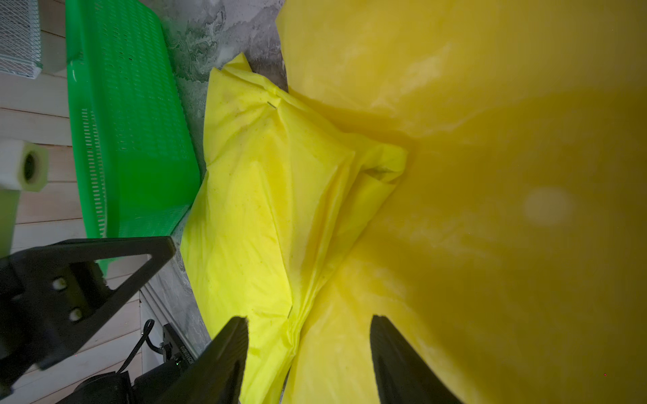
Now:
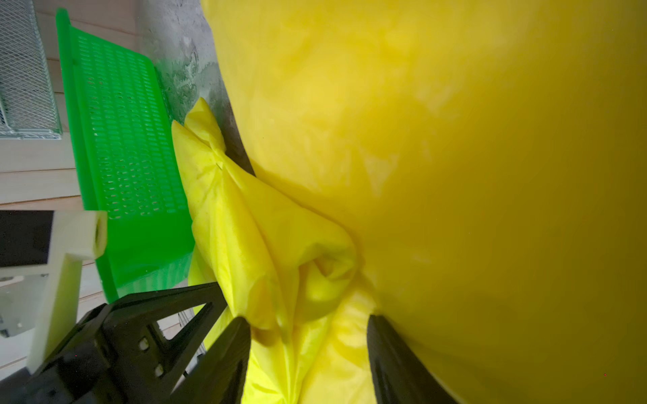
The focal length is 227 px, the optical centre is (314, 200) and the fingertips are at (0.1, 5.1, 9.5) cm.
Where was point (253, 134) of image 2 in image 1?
[309, 65]
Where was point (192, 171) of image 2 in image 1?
[231, 111]
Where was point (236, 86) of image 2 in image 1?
[300, 22]
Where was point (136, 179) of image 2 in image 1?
[143, 122]
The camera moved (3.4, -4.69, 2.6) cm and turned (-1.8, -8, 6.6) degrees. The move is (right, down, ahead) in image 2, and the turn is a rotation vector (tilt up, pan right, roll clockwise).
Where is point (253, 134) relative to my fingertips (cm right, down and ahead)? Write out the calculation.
Match in image 1: (309, 65)
Lens distortion: small, but non-square pixels can throw off triangulation
Depth ~ 10.5 cm
Right of the camera ~ -2.8 cm
Down from the camera ~ -2.9 cm
From the fingertips = (right, down, depth) - fingertips = (-2.8, -2.9, 10.5) - (0.1, 5.1, 9.5) = (-2.9, -8.0, 1.0) cm
Between the fingers? no
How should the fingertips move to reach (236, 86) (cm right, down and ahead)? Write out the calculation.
Match in image 1: (300, 22)
Lens distortion: small
With the camera's turn undone = (300, 22) rotated by (1.8, 8, -6.6) degrees = (310, 12)
Disparity in x = 310 - 236 = 74 px
Pixels from centre = 310 - 314 = -4 px
Depth = (focal length * move right - pixels from centre * move ahead) / disparity = (227 * 3.4 - (-4) * 2.6) / 74 = (771.8 - (-10.4)) / 74 = 782.2 / 74 = 10.6 cm
Right of the camera ~ -3.6 cm
Down from the camera ~ -5.0 cm
From the fingertips = (right, down, depth) - fingertips = (-3.6, -5.0, 10.6) - (0.1, 5.1, 9.5) = (-3.7, -10.1, 1.1) cm
Between the fingers? no
